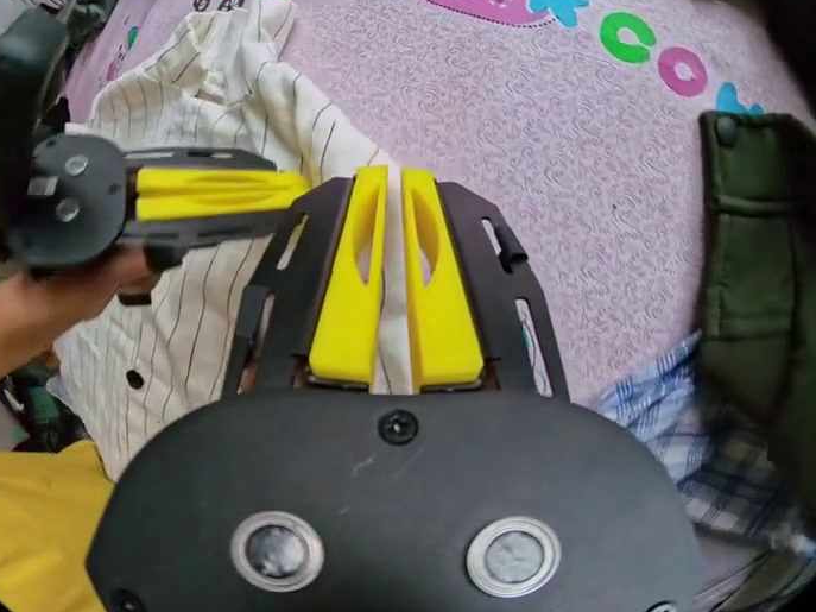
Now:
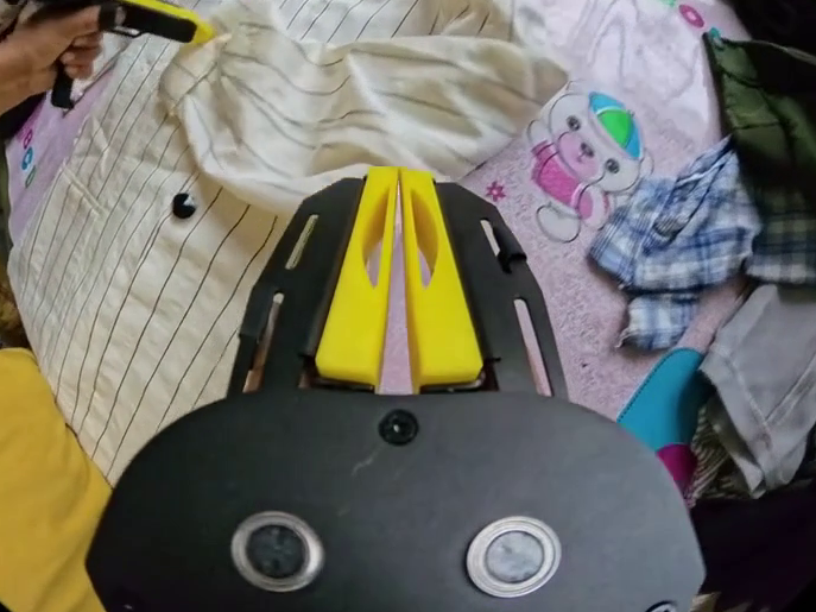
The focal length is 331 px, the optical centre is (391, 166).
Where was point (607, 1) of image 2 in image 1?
[514, 96]
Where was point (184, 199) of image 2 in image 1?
[133, 378]
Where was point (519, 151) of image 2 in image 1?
hidden
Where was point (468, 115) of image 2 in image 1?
hidden
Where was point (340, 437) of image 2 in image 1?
on the gripper
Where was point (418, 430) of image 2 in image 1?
on the gripper
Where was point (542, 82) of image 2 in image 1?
hidden
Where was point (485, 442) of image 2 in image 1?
on the gripper
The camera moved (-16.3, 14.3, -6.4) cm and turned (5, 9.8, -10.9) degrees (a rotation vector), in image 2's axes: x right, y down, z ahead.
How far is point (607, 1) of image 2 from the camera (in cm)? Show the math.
Match in image 1: (514, 96)
Lens distortion: too large to triangulate
Depth by eye ≈ 25.3 cm
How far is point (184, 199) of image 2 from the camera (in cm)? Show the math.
Match in image 1: (133, 378)
Lens distortion: too large to triangulate
Depth by eye ≈ 22.3 cm
